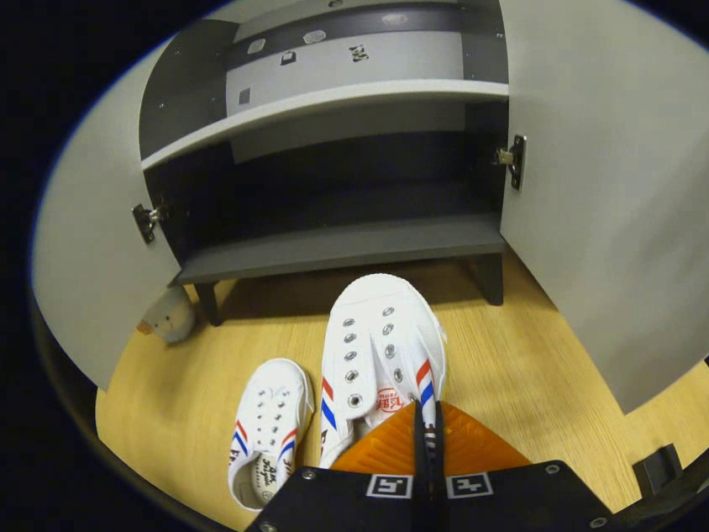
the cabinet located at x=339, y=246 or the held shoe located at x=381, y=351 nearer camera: the held shoe
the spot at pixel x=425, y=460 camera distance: 73 mm
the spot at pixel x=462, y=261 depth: 464 mm
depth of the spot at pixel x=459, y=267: 451 mm
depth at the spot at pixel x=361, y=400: 132 mm
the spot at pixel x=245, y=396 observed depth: 269 mm
